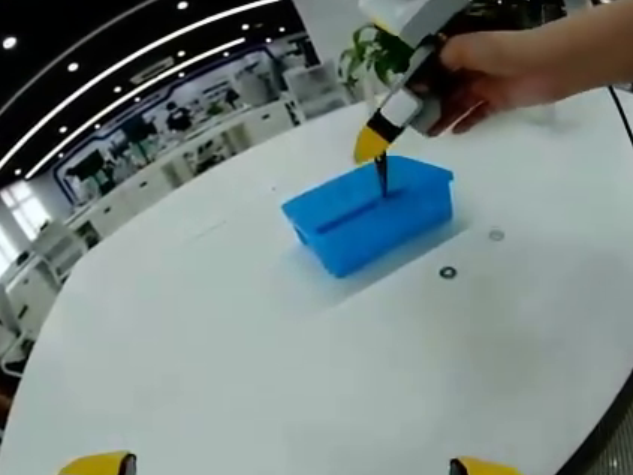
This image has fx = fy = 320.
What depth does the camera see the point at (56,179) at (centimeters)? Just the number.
430.5

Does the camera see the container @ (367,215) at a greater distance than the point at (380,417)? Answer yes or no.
yes

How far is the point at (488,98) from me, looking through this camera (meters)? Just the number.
0.210

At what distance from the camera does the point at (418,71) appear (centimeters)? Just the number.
20.0

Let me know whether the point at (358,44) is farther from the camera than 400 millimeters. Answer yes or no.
yes

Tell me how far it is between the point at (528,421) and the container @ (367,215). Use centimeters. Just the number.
21.2

